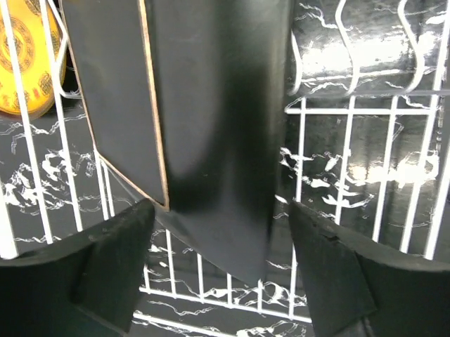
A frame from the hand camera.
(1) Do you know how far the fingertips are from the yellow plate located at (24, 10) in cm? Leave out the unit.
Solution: 28.9
